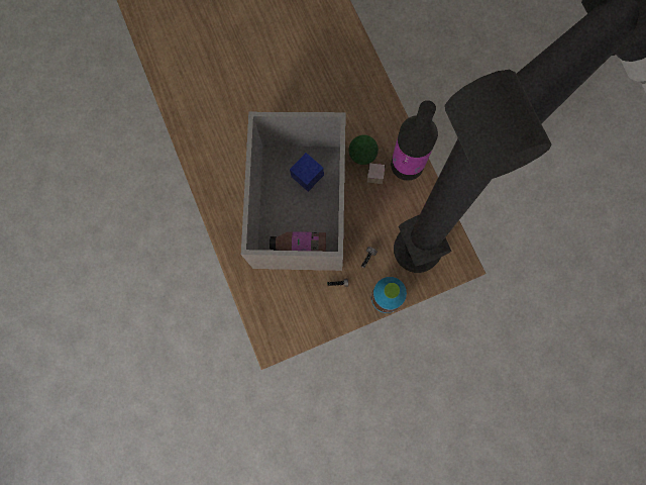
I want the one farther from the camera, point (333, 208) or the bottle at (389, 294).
point (333, 208)
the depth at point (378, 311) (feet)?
4.2
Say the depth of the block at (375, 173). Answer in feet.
4.3
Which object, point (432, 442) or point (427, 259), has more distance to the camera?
point (432, 442)
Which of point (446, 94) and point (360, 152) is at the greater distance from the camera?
point (446, 94)
